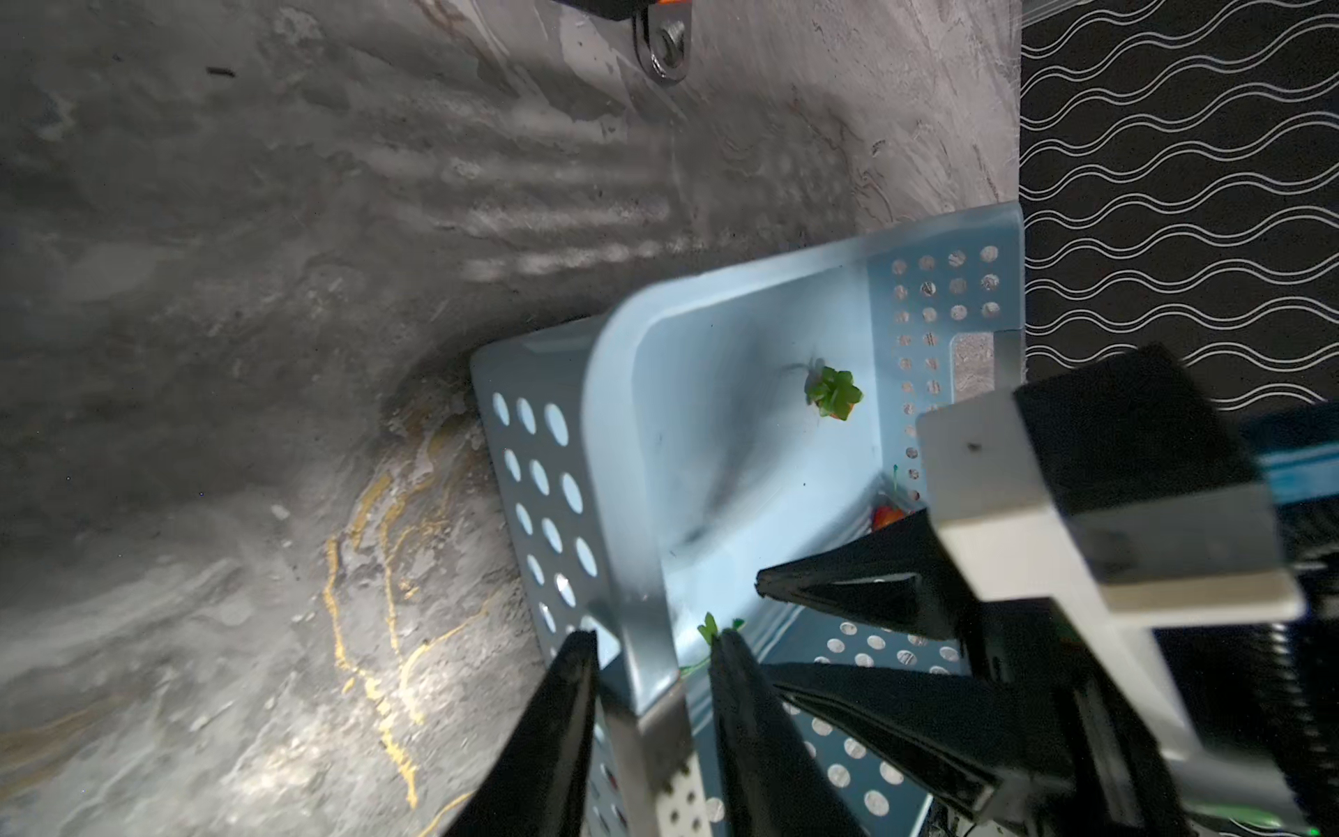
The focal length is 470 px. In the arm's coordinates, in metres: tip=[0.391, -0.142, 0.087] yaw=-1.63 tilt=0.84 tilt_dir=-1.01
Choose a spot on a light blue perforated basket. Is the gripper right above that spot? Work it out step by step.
Light blue perforated basket: pixel (676, 478)
Spot straight below the gripper: (661, 666)
Gap right in the picture ≈ 0.075 m
Gap up in the picture ≈ 0.018 m
Picture right, in the arm's axes = (cos(yaw), sin(yaw)) = (cos(-1.63), sin(-1.63)) = (-0.059, -0.998)
Picture up, in the arm's axes = (-sin(yaw), cos(yaw)) = (0.998, -0.059)
Move = gap right × picture right + gap up × picture up = 0.075 × (-0.059, -0.998) + 0.018 × (0.998, -0.059) = (0.014, -0.076) m
New position = tip + move = (0.391, -0.142) + (0.014, -0.076) = (0.405, -0.218) m
Distance to move = √(0.014² + (-0.076)²) = 0.077 m
Lined up (within 0.02 m)? 0.077 ≥ 0.02, so no
